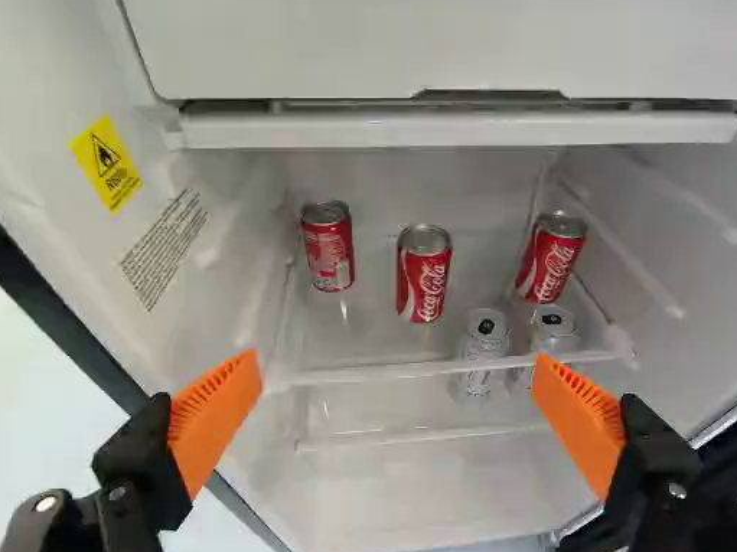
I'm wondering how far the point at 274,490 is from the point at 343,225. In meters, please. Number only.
0.298

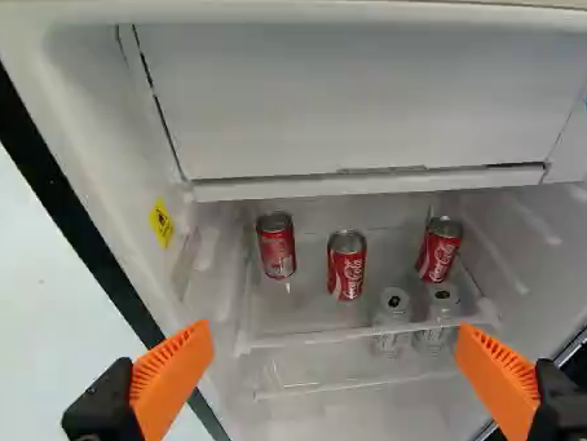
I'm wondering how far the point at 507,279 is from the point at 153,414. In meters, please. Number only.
0.455

